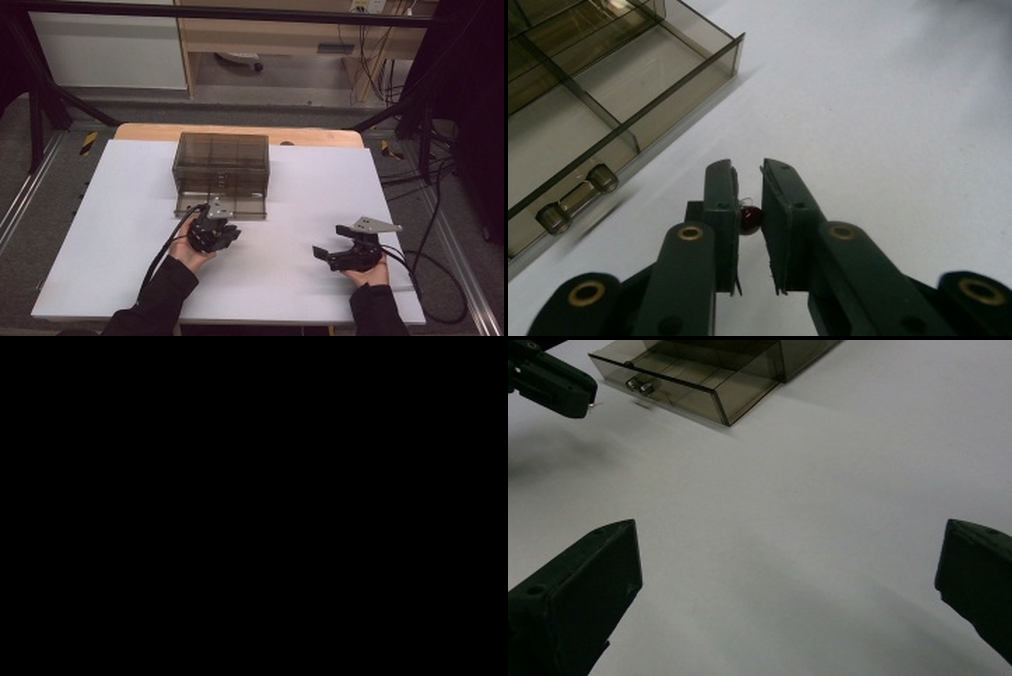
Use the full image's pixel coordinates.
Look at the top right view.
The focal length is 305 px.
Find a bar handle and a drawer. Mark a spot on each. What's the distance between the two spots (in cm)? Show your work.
Bar handle: pixel (575, 198), depth ≈ 12.7 cm
Drawer: pixel (524, 132), depth ≈ 15.8 cm
Offset across the image ≈ 5.2 cm
Depth offset = 15.8 − 12.7 = 3.1 cm
Total distance = √(offset across the image² + depth offset²) = √(5.2² + 3.1²) = 6.1 cm
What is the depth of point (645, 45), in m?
0.191
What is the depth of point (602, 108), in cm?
15.1
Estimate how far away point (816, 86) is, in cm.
18.6
